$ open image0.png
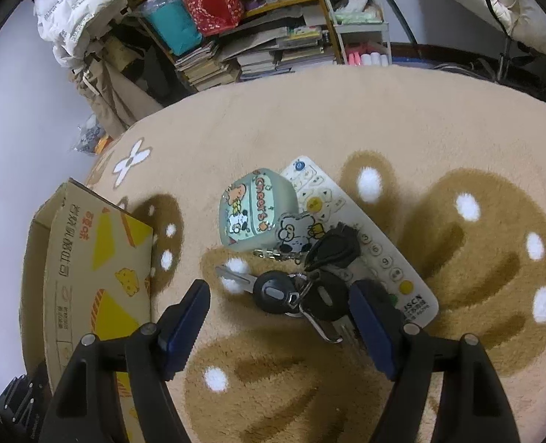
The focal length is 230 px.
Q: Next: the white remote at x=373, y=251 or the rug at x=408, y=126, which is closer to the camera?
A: the white remote
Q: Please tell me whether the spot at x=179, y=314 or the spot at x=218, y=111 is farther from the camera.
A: the spot at x=218, y=111
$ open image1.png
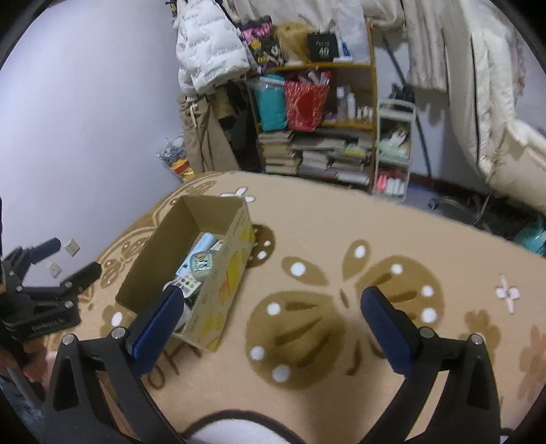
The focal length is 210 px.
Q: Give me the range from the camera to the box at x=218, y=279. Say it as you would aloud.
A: twenty-eight centimetres
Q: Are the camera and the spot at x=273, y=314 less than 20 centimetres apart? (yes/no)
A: no
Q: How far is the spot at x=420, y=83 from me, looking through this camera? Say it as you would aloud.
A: sixty-six centimetres
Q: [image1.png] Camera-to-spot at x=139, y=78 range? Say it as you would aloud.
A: ninety centimetres
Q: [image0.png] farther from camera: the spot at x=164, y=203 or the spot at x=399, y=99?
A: the spot at x=164, y=203
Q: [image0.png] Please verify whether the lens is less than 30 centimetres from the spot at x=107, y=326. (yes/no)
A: yes
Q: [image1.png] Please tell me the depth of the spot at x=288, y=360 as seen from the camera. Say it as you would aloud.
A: twenty-five centimetres
